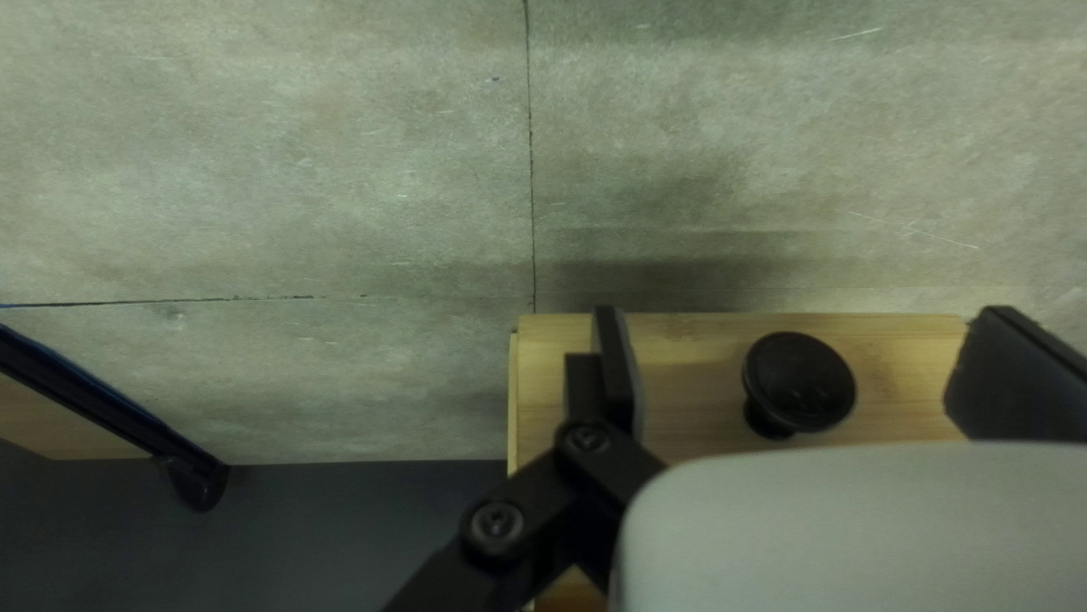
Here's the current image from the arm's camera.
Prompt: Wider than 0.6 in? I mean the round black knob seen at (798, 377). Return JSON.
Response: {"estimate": true}

